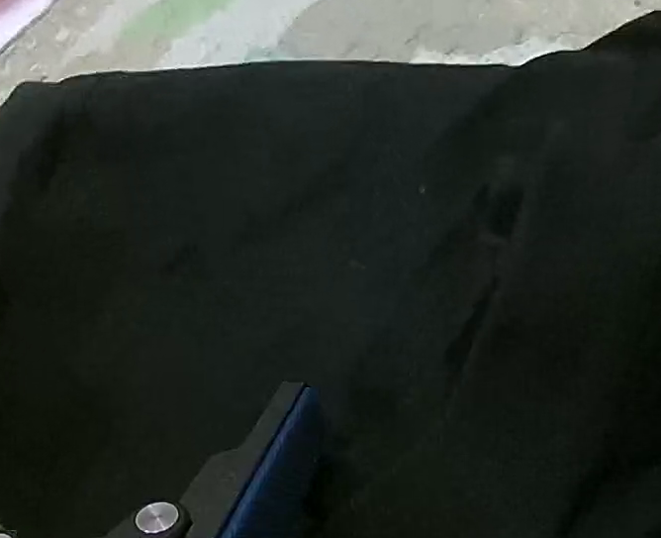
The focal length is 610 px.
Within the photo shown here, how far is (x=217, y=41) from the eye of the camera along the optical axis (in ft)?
0.998

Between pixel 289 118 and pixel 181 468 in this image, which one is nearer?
pixel 181 468

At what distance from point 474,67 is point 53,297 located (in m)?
0.161

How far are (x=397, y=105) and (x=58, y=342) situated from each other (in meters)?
0.134

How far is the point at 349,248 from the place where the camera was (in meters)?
0.163

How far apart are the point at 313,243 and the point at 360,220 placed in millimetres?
15

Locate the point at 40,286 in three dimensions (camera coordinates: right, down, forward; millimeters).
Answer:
(-107, 8, 203)

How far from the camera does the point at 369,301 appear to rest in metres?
0.151

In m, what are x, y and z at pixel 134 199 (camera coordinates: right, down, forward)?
(-0.070, -0.023, 0.206)

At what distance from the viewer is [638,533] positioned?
0.089m

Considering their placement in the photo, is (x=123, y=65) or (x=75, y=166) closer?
(x=75, y=166)

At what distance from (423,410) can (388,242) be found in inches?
1.91

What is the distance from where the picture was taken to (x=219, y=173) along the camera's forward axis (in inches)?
7.68

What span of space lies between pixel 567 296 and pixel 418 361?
0.041 metres

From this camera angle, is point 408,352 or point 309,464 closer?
point 309,464

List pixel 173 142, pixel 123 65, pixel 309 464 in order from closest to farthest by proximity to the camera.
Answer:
pixel 309 464 → pixel 173 142 → pixel 123 65

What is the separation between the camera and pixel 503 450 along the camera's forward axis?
10.2 cm

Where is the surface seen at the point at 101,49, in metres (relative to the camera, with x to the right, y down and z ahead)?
(-0.162, -0.140, 0.373)

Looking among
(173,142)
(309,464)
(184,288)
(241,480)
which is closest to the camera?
(241,480)

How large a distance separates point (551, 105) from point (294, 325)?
0.090 meters

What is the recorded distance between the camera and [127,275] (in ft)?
0.632

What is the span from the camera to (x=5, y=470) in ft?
0.549

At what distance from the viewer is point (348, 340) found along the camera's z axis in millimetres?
148
